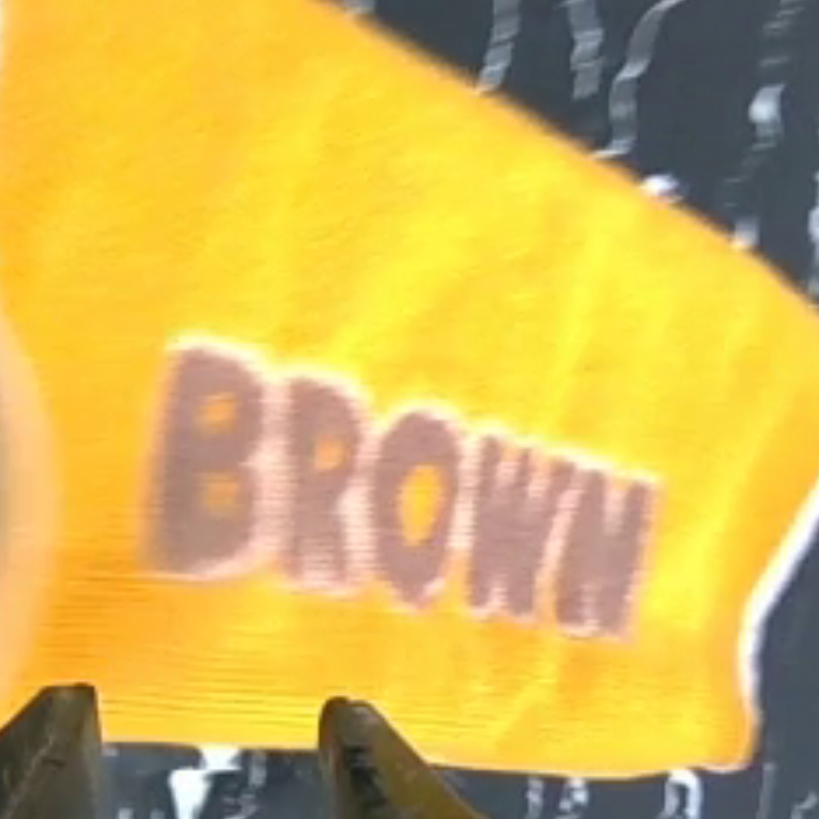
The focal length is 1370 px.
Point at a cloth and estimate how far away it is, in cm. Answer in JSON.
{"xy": [215, 372], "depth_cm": 21.5}
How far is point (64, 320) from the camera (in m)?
0.195
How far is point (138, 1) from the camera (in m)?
0.190
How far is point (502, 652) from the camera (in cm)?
27.1
